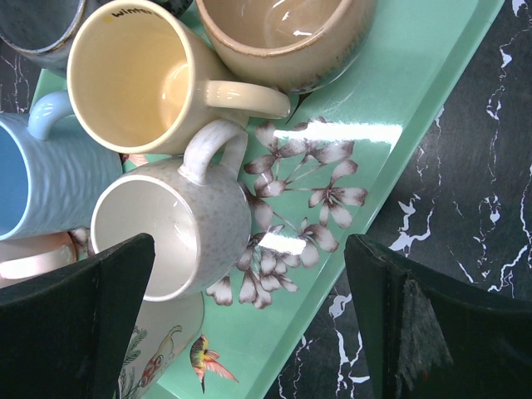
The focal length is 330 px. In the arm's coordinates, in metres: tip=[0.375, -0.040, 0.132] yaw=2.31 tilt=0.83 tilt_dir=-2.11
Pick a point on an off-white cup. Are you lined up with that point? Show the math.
Off-white cup: pixel (174, 233)
Spot straight below the gripper: (294, 210)
Error right in the image ≈ -0.098 m
Error up in the image ≈ -0.022 m
Image right, in the arm's axes = (cos(yaw), sin(yaw)) = (cos(2.31), sin(2.31)) = (-0.674, 0.739)
Image up, in the arm's axes = (-sin(yaw), cos(yaw)) = (-0.739, -0.674)
Move = error right · image right + error up · image up = -0.098 · (-0.674, 0.739) + (-0.022) · (-0.739, -0.674) = (0.082, -0.058) m
New position = tip + move = (0.375, -0.040) + (0.082, -0.058) = (0.457, -0.098) m
Length of the move = √(0.082² + (-0.058)²) = 0.100 m
Lined up (within 0.02 m)? 0.100 ≥ 0.02, so no
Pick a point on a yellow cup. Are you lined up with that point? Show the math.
Yellow cup: pixel (133, 79)
Spot straight below the gripper: (294, 210)
Error right in the image ≈ -0.104 m
Error up in the image ≈ 0.094 m
Image right, in the arm's axes = (cos(yaw), sin(yaw)) = (cos(2.31), sin(2.31)) = (-0.674, 0.739)
Image up, in the arm's axes = (-sin(yaw), cos(yaw)) = (-0.739, -0.674)
Move = error right · image right + error up · image up = -0.104 · (-0.674, 0.739) + 0.094 · (-0.739, -0.674) = (0.001, -0.140) m
New position = tip + move = (0.375, -0.040) + (0.001, -0.140) = (0.376, -0.180) m
Length of the move = √(0.001² + (-0.140)²) = 0.140 m
Lined up (within 0.02 m)? 0.140 ≥ 0.02, so no
